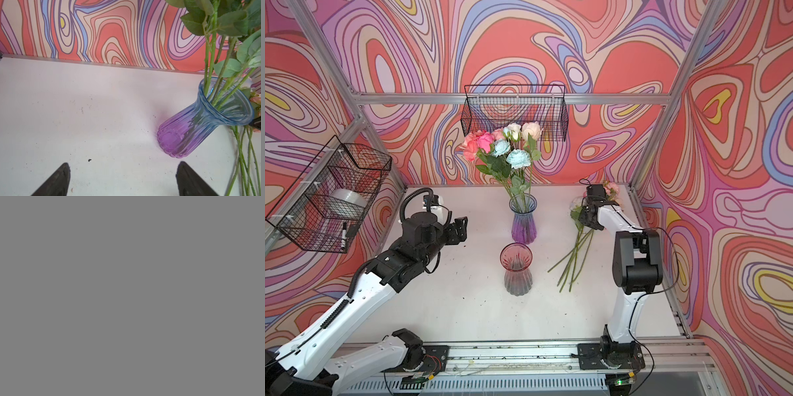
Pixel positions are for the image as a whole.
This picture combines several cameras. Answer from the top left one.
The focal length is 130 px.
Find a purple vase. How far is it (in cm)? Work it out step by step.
Position in the image: (197, 131)
Edge pixels: (157, 137), (242, 92)
Apparent span = sqrt((242 - 157)^2 + (137 - 92)^2) = 96 px
Real span ≈ 22.3 cm
Distance from the camera = focal length * real span / apparent span = 130 * 22.3 / 96 = 30.2 cm
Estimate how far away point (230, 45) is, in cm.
17.7
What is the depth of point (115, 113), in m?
0.437
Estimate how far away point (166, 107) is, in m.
0.489
